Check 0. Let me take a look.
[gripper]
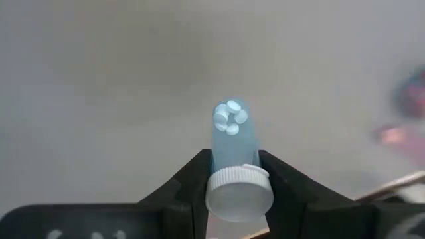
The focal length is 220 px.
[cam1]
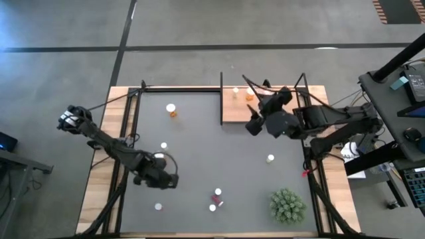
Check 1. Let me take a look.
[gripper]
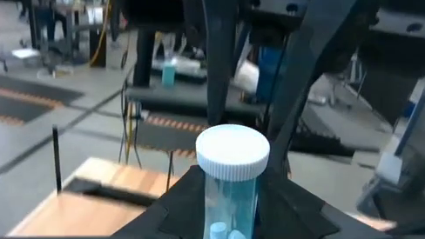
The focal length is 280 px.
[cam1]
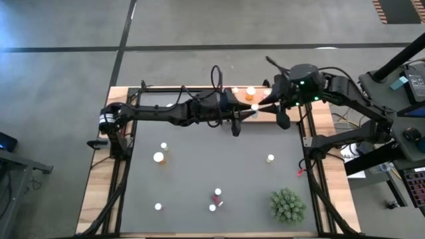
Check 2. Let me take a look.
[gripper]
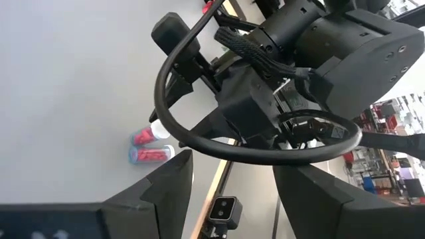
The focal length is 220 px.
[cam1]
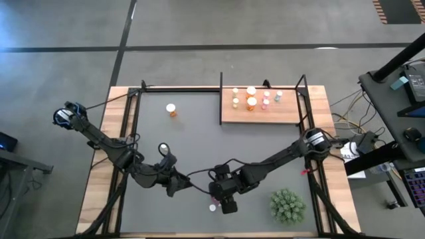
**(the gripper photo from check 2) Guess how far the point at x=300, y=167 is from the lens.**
~3 inches.

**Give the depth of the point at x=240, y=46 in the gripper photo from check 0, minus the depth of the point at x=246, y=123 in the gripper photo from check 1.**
-26 inches.

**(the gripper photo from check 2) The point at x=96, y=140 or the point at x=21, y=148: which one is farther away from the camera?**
The point at x=96, y=140.

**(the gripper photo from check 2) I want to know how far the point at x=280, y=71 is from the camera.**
~7 inches.

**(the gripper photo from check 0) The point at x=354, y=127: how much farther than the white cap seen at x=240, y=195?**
~6 inches.

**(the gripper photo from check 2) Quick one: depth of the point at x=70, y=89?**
~10 inches.

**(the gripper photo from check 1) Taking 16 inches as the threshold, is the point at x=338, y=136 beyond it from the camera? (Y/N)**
Y.

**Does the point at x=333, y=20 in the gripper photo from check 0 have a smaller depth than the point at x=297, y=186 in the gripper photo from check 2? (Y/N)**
N.

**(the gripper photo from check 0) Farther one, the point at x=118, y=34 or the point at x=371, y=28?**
The point at x=371, y=28.

